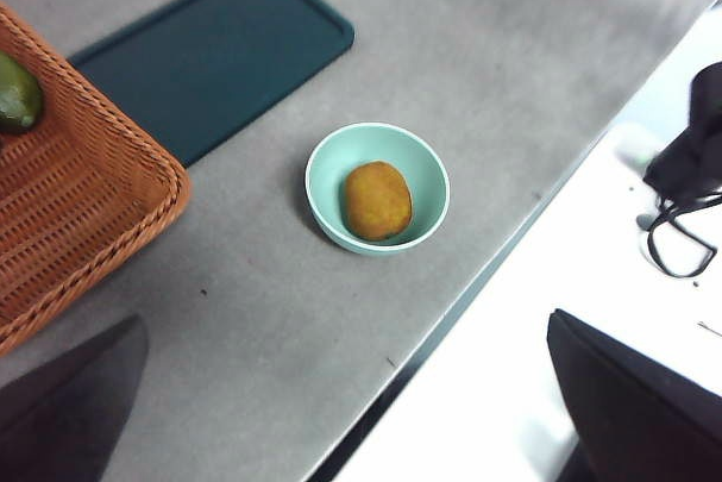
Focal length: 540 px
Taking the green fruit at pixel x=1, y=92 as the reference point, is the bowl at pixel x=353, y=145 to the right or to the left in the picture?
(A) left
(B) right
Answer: (B)
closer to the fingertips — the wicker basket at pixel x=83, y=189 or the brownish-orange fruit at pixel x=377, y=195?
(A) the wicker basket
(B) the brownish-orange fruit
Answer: (B)
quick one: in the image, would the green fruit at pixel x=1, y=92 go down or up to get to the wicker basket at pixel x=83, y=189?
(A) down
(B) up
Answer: (A)
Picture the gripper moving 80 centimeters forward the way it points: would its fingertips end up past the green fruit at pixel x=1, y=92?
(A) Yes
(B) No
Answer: (A)
